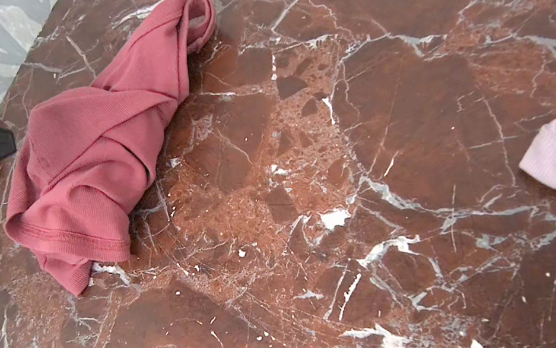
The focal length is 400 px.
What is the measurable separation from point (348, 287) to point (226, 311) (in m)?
0.096

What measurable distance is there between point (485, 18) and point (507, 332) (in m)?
0.216

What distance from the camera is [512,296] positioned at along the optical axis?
23.8cm

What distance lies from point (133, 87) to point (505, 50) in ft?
0.997

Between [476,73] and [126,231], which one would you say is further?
[126,231]

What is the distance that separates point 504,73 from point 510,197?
3.48 inches

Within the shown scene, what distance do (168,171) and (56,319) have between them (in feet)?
0.572

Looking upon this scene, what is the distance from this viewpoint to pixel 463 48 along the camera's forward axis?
0.323m

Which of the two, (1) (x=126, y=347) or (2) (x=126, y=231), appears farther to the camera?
(2) (x=126, y=231)

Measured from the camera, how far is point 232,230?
33.1cm

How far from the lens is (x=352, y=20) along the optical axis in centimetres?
37.8

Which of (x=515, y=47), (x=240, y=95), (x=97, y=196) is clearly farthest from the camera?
(x=240, y=95)

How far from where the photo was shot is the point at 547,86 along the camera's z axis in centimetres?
28.6

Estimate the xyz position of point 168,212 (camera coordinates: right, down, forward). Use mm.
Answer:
(-103, 35, 365)

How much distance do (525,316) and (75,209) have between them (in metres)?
0.334

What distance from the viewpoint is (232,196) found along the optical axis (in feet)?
1.134

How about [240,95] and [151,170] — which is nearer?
[151,170]

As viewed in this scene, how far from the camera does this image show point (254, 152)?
1.171 feet

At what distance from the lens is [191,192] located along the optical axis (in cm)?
36.5

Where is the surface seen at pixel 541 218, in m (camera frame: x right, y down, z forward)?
(0.157, 0.027, 0.251)

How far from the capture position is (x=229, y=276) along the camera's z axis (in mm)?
312

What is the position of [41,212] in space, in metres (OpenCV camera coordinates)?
(-0.207, 0.032, 0.333)

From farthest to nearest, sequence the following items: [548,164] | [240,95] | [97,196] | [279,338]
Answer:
[240,95], [97,196], [279,338], [548,164]
